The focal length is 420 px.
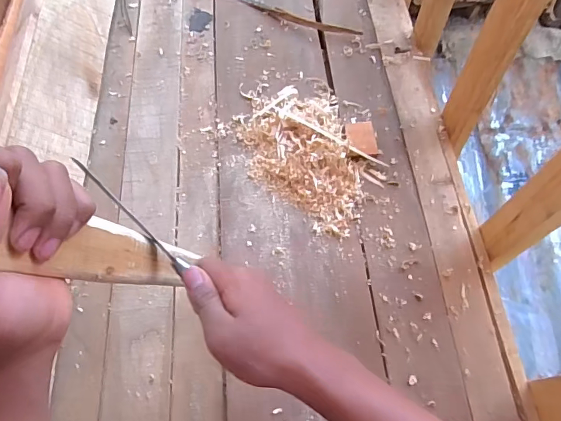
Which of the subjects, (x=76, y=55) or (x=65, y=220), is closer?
(x=65, y=220)

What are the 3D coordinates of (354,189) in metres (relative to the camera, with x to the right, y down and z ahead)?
(0.107, -0.031, 0.635)

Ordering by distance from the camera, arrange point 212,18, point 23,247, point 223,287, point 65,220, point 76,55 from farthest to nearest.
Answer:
point 212,18 > point 76,55 > point 223,287 > point 65,220 > point 23,247

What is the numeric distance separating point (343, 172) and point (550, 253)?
756 millimetres

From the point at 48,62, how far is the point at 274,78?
37.3cm

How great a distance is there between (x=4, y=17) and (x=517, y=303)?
124.8 centimetres

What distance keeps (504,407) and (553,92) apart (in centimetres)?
102.3

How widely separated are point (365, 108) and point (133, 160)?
1.271ft

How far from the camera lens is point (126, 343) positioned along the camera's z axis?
1.753ft

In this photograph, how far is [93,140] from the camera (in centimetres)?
67.8

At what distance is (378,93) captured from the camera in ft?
2.39

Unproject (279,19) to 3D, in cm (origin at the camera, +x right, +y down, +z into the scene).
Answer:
(-0.3, -36.1, 81.1)

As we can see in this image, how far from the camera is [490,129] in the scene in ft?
3.94

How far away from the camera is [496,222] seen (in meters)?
0.58

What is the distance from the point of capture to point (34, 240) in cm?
21.0

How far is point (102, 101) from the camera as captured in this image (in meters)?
0.72

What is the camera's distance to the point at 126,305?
0.56 metres

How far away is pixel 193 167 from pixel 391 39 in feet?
1.42

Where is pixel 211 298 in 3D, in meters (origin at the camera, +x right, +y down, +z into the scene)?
(-0.054, 0.068, 0.322)

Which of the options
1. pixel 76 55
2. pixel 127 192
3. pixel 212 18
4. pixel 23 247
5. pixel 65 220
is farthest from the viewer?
pixel 212 18

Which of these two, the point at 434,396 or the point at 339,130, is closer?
the point at 434,396

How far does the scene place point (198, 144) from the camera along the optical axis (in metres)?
0.69

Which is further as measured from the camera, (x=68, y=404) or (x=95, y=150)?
(x=95, y=150)
